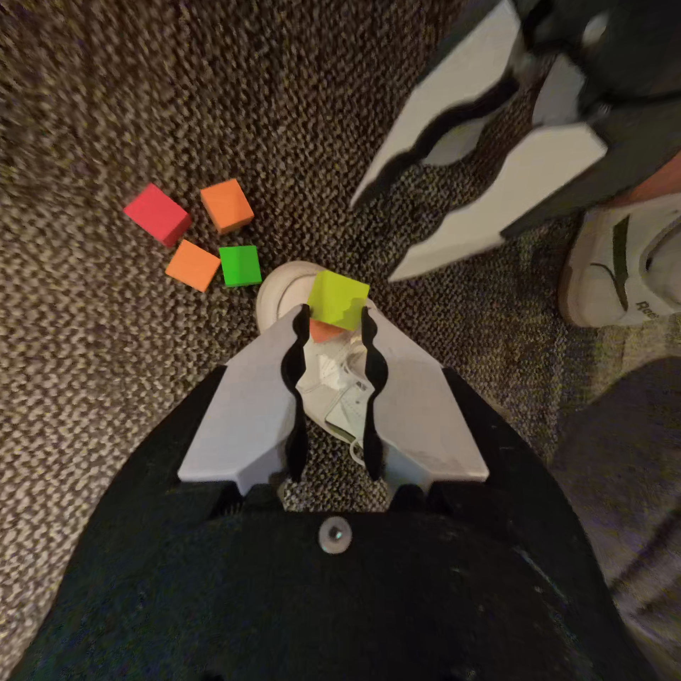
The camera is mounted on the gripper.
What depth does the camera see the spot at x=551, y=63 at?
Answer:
Looks like 13.5cm.
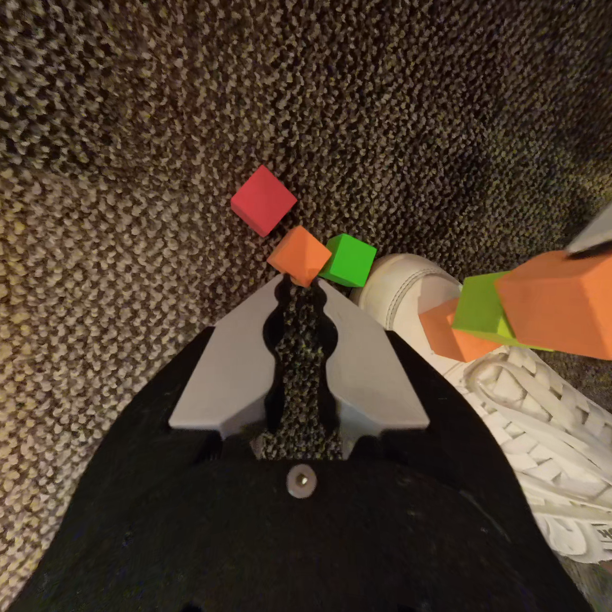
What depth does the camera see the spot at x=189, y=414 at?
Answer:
Looks like 6.6cm.
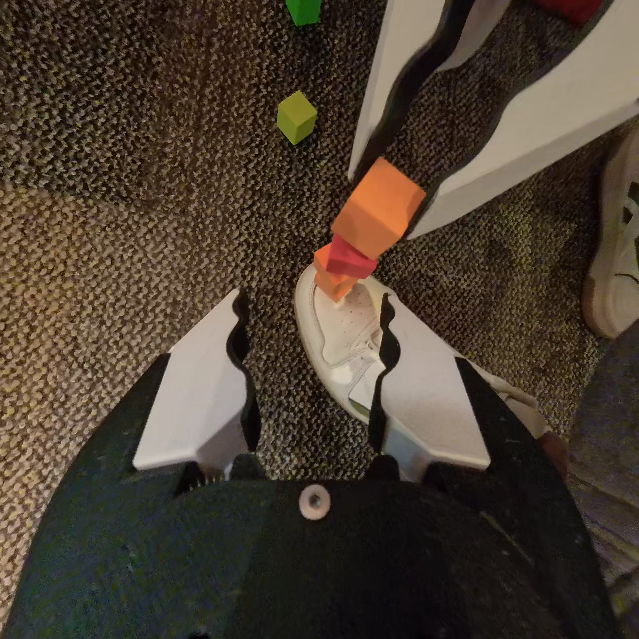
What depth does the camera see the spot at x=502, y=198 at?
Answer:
Looks like 32.5cm.
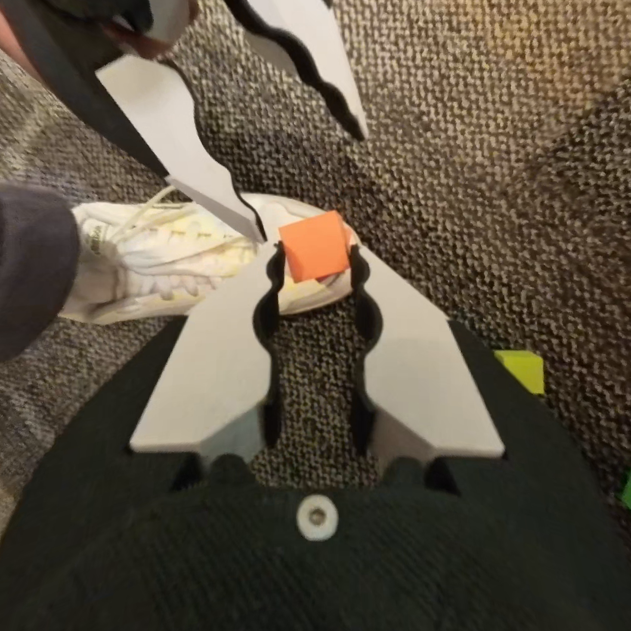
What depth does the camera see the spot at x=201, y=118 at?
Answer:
Looks like 31.4cm.
